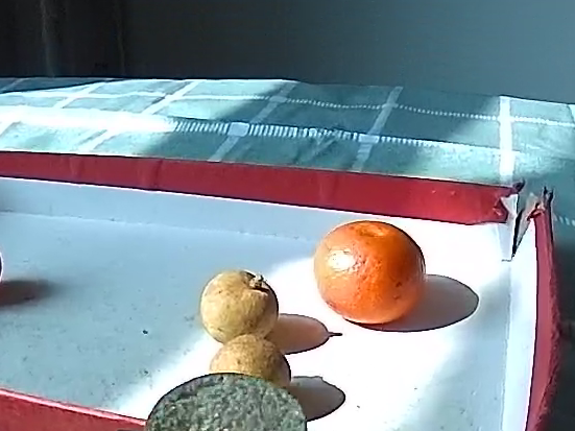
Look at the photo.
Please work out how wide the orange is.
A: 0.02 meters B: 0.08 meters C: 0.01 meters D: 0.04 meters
D: 0.04 meters
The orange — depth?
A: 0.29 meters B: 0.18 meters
A: 0.29 meters
